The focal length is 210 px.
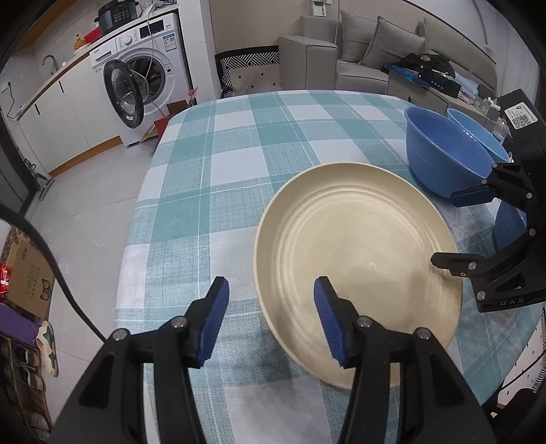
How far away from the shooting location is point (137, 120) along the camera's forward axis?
861 mm

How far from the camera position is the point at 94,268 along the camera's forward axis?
685 millimetres

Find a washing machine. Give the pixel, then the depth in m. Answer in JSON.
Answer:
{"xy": [147, 85], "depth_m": 0.813}

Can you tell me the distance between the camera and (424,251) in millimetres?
170

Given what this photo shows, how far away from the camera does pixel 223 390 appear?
4.95 inches

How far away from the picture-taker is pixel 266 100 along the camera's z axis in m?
0.41

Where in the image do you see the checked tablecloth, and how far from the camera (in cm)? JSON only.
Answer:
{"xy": [238, 153], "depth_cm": 29.3}

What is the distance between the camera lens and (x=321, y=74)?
2.913 ft

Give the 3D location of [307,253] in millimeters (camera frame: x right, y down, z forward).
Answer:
(30, 22, 171)

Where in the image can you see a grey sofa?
(358, 51)

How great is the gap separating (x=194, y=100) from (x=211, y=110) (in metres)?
0.97

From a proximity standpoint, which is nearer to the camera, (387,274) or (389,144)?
(387,274)

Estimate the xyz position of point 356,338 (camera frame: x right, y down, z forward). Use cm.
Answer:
(3.4, 4.4, 7.0)

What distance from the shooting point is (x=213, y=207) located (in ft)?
0.77

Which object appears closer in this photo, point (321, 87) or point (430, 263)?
point (430, 263)

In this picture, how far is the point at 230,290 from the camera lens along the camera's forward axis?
0.582 feet

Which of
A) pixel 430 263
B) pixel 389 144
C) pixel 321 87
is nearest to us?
pixel 430 263

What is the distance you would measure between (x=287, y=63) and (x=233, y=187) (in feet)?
4.70

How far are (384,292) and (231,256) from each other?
144 millimetres

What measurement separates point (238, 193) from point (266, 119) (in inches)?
7.80

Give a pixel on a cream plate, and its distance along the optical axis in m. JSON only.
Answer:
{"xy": [358, 246], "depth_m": 0.178}
